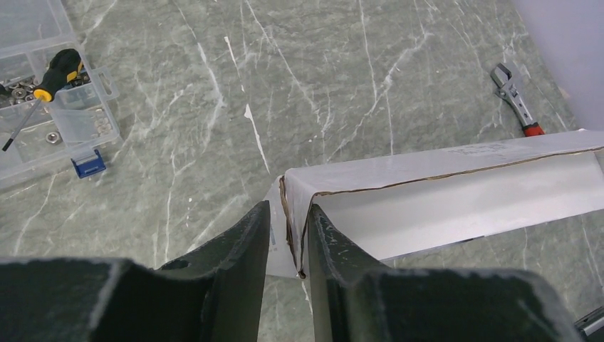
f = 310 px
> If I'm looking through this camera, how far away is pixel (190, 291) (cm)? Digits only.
4.4
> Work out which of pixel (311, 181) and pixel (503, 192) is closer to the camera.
pixel (311, 181)
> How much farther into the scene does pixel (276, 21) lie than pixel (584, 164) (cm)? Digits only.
23.8
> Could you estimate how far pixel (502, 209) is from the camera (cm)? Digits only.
20.9
